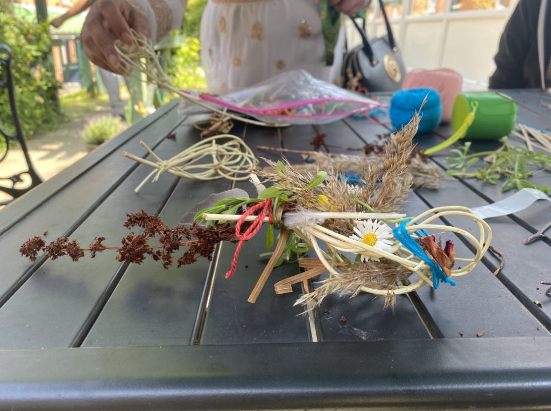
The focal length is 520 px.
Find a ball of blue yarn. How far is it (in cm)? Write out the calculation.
Pixel: (413, 104)
Opposite edges: (390, 108), (441, 109)
Size in the image = sqrt((441 - 390)^2 + (109 - 108)^2) = 51 px
True size ≈ 8.5 cm
Depth = focal length * true size / size in the image = 520 * 8.5 / 51 = 86.7 cm
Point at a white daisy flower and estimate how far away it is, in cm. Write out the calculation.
Pixel: (373, 235)
Opposite edges: (356, 225), (390, 246)
Size in the image = sqrt((390 - 356)^2 + (246 - 225)^2) = 40 px
True size ≈ 2.7 cm
Depth = focal length * true size / size in the image = 520 * 2.7 / 40 = 35.1 cm
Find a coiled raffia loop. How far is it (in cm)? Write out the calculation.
Pixel: (400, 249)
Opposite edges: (316, 252), (491, 239)
Size in the image = sqrt((491 - 316)^2 + (252 - 239)^2) = 175 px
True size ≈ 12.1 cm
Depth = focal length * true size / size in the image = 520 * 12.1 / 175 = 36.0 cm
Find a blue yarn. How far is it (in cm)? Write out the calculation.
Pixel: (420, 253)
Opposite edges: (396, 227), (452, 285)
Size in the image = sqrt((452 - 396)^2 + (285 - 227)^2) = 81 px
True size ≈ 5.3 cm
Depth = focal length * true size / size in the image = 520 * 5.3 / 81 = 34.0 cm
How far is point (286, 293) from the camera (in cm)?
42.0
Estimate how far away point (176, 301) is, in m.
0.409
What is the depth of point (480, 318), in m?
0.388
